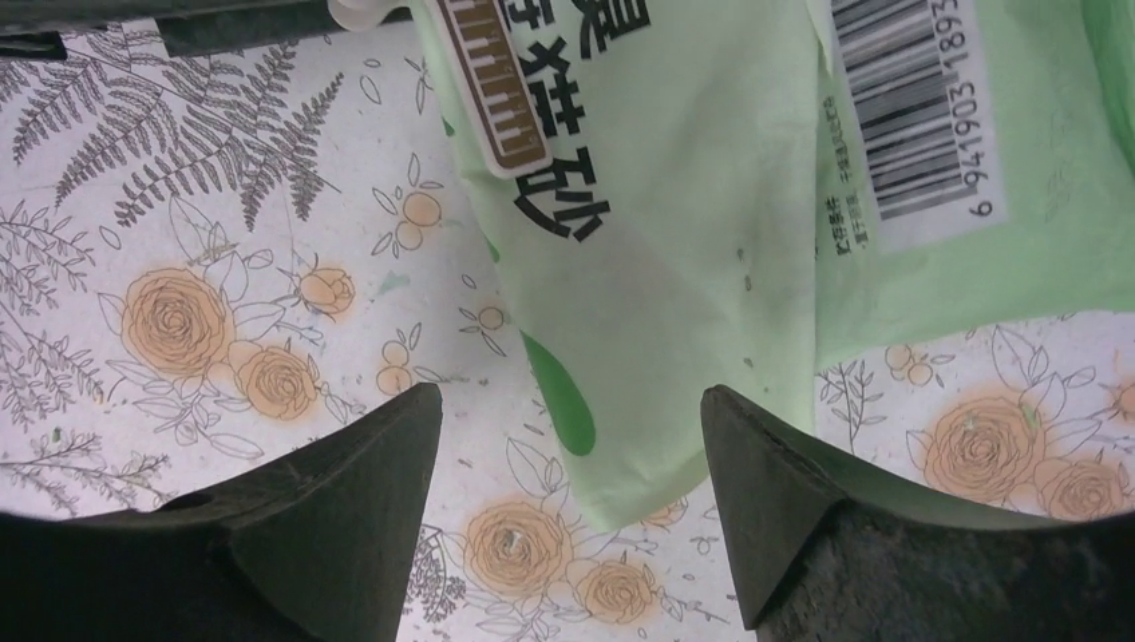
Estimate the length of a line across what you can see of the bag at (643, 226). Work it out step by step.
True size ≈ 8.8 cm
Edge pixels: (498, 270), (811, 177)
Size in pixels = √((811 − 498)² + (270 − 177)²) = 327 px
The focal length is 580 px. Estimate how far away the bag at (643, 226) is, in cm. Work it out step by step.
Depth = focal length × true size / size in pixels = 580 × 8.8 / 327 = 15.6 cm
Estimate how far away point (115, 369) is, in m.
0.206
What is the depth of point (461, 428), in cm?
20.7
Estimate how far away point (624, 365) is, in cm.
17.1
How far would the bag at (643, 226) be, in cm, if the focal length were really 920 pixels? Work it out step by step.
Depth = focal length × true size / size in pixels = 920 × 8.8 / 327 = 24.8 cm
